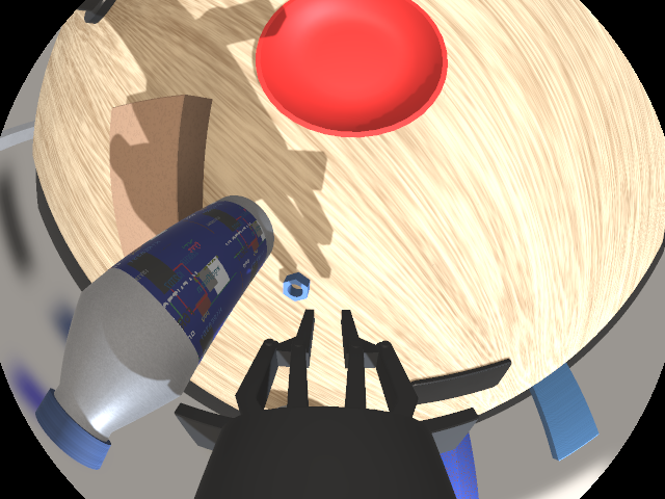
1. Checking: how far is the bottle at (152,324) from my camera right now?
approx. 5.1cm
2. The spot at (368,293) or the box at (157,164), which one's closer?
the box at (157,164)
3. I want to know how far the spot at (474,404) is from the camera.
approx. 27.5cm
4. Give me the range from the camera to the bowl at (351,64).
approx. 9.4cm
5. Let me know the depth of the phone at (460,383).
approx. 21.8cm
